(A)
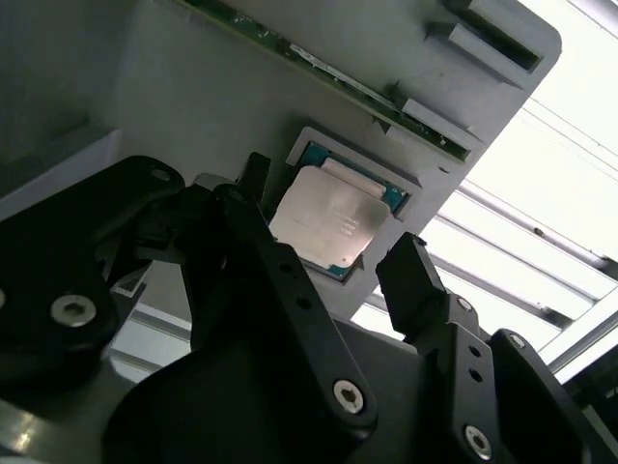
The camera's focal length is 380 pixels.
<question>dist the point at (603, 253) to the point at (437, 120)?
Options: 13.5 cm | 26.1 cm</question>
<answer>13.5 cm</answer>
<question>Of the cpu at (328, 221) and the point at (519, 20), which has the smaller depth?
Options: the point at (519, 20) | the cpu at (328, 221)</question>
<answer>the point at (519, 20)</answer>
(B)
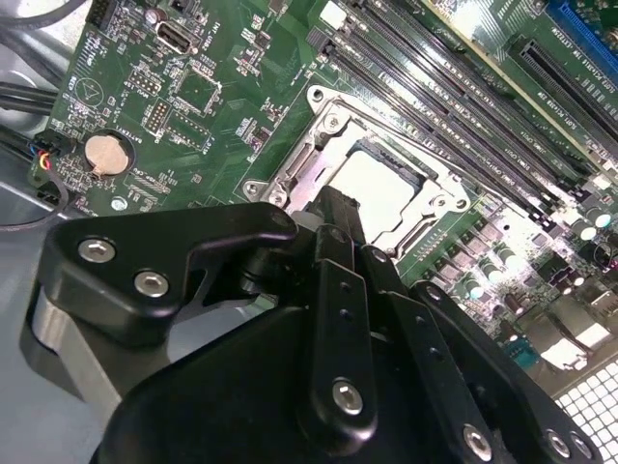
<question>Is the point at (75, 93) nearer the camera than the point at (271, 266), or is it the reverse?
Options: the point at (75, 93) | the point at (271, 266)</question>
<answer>the point at (271, 266)</answer>
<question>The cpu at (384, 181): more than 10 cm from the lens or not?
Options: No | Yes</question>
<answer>Yes</answer>
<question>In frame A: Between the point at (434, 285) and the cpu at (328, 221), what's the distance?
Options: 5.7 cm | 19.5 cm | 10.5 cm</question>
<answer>5.7 cm</answer>
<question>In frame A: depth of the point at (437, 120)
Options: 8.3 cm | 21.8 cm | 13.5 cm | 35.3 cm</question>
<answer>13.5 cm</answer>
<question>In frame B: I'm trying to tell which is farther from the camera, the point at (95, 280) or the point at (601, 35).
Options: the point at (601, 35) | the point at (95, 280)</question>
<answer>the point at (601, 35)</answer>
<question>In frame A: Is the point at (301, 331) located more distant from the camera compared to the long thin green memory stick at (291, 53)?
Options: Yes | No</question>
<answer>No</answer>
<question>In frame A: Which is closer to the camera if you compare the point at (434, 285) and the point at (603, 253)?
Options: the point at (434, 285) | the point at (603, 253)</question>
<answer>the point at (434, 285)</answer>
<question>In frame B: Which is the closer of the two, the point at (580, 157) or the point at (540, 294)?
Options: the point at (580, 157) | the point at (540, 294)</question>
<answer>the point at (580, 157)</answer>
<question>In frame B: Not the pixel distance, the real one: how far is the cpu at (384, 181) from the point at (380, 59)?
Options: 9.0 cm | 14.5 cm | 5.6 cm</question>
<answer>5.6 cm</answer>
